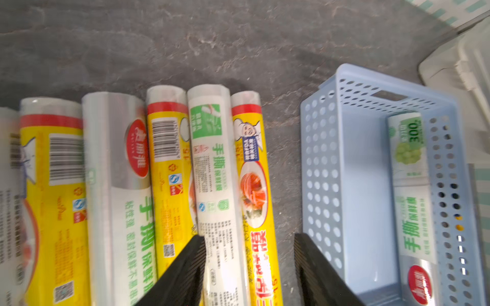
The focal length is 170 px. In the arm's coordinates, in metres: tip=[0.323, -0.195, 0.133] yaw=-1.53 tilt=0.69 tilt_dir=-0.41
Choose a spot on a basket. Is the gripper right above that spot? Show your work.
Basket: pixel (321, 159)
Where the gripper would land: (219, 215)
Offset right in the picture ≈ 0.127 m
Offset up in the picture ≈ 0.055 m
Picture right, in the arm's axes = (cos(yaw), sin(yaw)) = (cos(-1.53), sin(-1.53)) = (0.041, -0.999)
Picture up, in the arm's axes = (-sin(yaw), cos(yaw)) = (0.999, 0.041)
Move = offset right × picture right + offset up × picture up = 0.127 × (0.041, -0.999) + 0.055 × (0.999, 0.041) = (0.060, -0.125) m
Goal = tip + move = (0.323, -0.195) + (0.060, -0.125) = (0.383, -0.320) m
Distance to move = √(0.060² + (-0.125)²) = 0.139 m
Lined up (within 0.02 m)? 0.139 ≥ 0.02, so no
